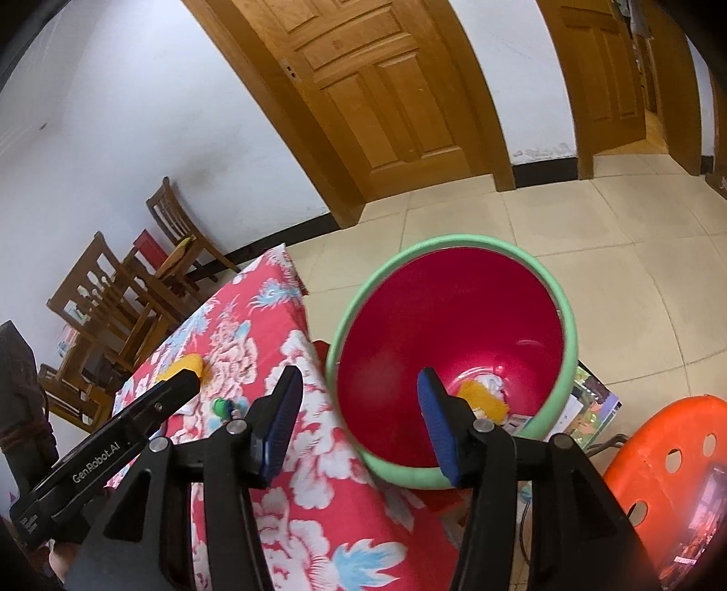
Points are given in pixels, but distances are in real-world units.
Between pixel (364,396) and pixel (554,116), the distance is 129.5 centimeters.
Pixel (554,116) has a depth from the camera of 77.1 centimeters.
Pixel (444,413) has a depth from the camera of 8.4 centimeters.
